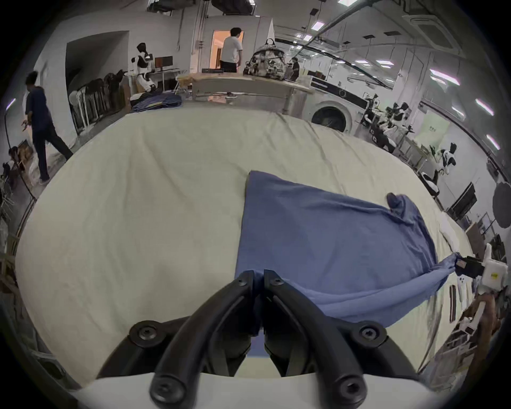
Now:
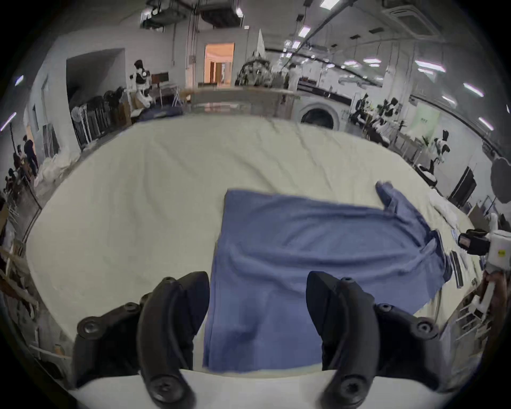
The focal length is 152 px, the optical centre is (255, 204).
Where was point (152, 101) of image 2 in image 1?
[153, 85]
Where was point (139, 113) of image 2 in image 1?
[139, 96]
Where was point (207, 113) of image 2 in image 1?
[211, 104]
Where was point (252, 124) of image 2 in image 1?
[262, 123]
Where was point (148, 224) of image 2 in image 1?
[134, 280]
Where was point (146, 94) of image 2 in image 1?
[147, 78]
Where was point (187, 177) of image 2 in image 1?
[180, 205]
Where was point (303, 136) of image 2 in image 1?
[321, 143]
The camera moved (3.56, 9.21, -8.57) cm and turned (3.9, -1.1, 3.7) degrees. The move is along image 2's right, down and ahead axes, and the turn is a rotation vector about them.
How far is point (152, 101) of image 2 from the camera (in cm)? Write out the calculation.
Match in image 1: (153, 85)
Lens distortion: too large to triangulate
Estimated depth ≈ 235.0 cm
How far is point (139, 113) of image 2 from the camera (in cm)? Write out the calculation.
Match in image 1: (139, 96)
Lens distortion: too large to triangulate
Estimated depth ≈ 225.3 cm
